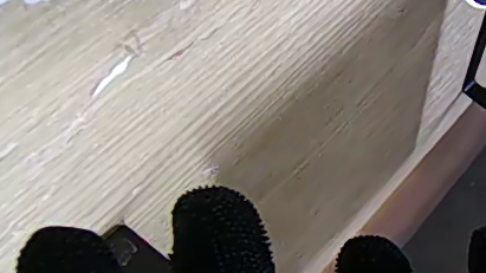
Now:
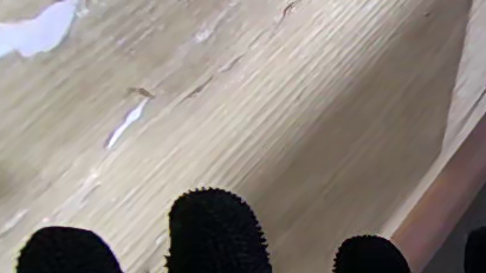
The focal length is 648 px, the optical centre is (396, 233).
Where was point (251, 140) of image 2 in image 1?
[226, 108]
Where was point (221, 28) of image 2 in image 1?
out of view
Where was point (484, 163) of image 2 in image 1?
[456, 162]
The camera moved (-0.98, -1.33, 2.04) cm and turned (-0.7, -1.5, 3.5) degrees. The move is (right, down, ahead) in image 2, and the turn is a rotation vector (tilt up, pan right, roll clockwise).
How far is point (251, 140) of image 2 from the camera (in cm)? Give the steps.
In image 1: (226, 108)
Lens distortion: small
Without the rotation = (226, 108) rotated by (0.7, 1.5, -3.5) degrees = (236, 111)
Parallax in y = 111 - 140 = -29 px
Pixels from centre = 111 - 233 = -122 px
Depth = (focal length · move down - pixels from centre · move ahead) / parallax = (648 · (-1.33) - (-122) · 2.04) / (-29) = (-861.84 - (-248.88)) / (-29) = -612.96 / (-29) = 21.1 cm
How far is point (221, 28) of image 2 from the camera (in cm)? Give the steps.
In image 1: out of view, so can't triangulate
Depth by eye ≈ 15.9 cm
